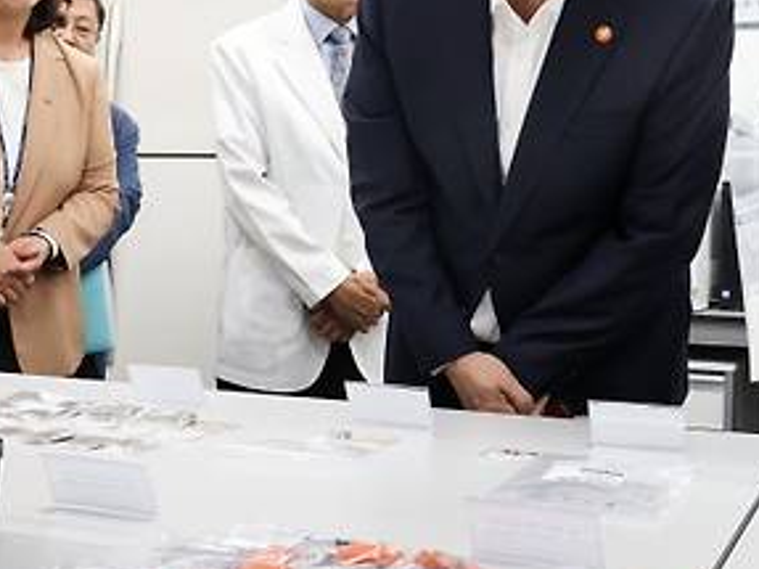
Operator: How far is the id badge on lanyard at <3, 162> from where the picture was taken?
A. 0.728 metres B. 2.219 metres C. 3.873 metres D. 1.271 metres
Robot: B
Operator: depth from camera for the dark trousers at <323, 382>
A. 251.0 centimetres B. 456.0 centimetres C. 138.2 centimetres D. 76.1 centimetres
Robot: A
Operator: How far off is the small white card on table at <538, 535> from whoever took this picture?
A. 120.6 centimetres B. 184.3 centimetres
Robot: A
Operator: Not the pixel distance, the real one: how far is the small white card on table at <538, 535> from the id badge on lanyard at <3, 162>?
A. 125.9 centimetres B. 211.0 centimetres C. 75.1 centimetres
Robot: A
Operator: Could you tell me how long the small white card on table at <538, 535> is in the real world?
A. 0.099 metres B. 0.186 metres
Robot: A
